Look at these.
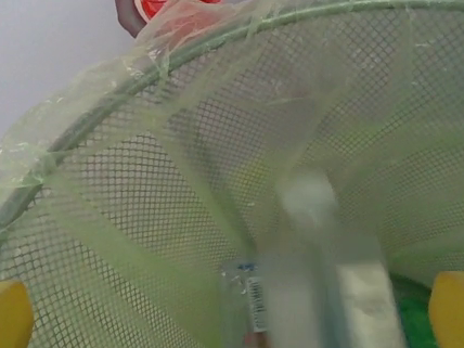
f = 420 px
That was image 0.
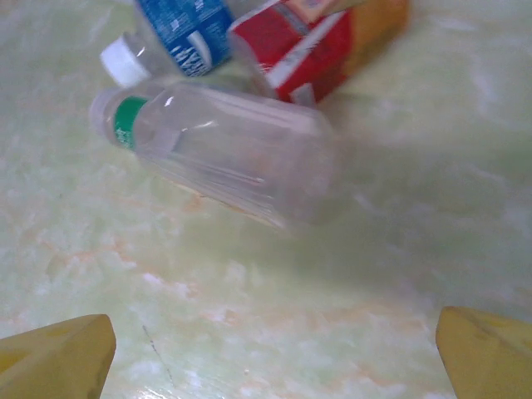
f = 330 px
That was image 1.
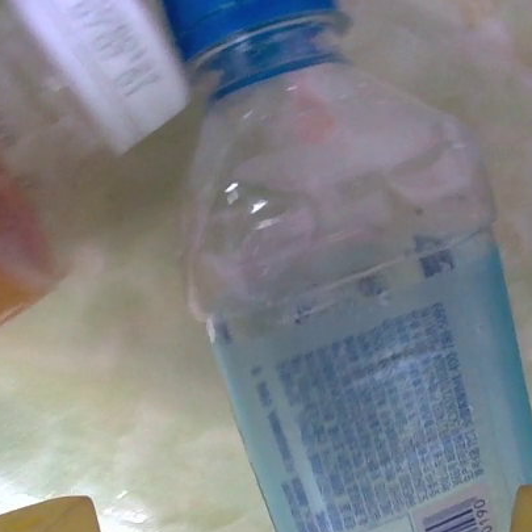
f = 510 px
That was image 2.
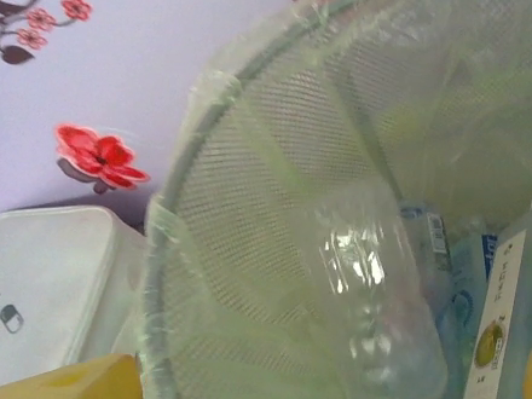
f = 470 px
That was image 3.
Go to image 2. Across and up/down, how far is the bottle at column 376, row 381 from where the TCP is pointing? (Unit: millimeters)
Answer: 12 mm right / 27 mm up
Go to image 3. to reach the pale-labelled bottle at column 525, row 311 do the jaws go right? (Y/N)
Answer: Y
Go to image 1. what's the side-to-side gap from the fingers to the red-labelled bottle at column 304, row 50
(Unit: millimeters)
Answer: 17 mm right
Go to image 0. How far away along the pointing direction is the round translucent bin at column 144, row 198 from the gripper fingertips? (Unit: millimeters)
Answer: approximately 95 mm
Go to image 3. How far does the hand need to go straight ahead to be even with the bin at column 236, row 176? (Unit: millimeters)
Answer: approximately 158 mm
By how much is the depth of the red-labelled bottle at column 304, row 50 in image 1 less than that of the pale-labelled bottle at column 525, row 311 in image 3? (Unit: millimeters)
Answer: 115 mm
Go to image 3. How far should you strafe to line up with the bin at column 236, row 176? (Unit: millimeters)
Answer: 47 mm left
